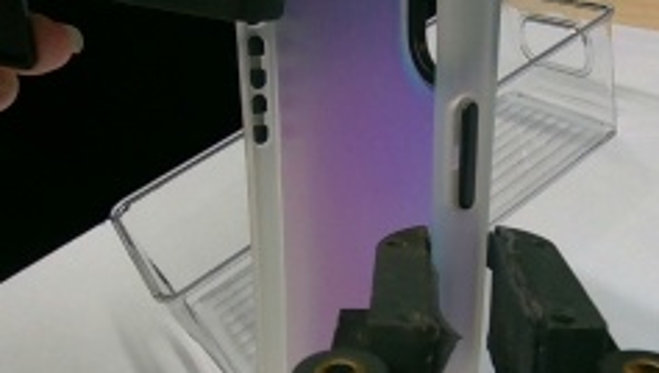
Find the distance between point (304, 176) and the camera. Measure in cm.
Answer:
14.8 centimetres
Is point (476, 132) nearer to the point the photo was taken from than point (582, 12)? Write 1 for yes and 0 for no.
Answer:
1
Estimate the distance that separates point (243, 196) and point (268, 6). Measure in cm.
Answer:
29.3 centimetres
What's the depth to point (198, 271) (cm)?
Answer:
36.8 centimetres
